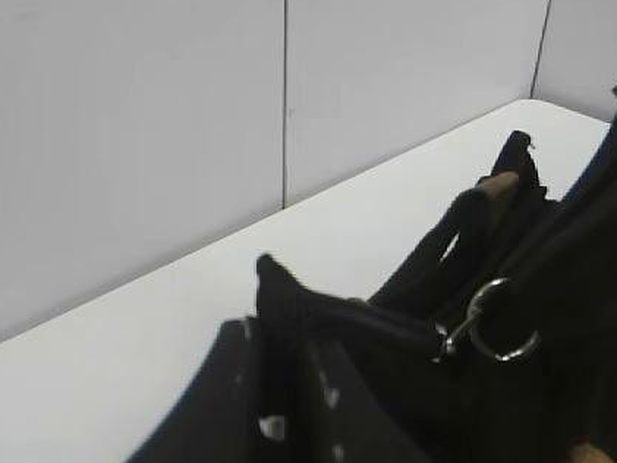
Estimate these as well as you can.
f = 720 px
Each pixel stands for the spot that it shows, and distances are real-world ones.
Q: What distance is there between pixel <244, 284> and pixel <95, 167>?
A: They're about 14.5 centimetres apart.
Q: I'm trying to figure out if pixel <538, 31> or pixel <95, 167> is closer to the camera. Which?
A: The nearer one is pixel <95, 167>.
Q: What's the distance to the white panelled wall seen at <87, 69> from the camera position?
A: It's roughly 45.5 centimetres from the lens.
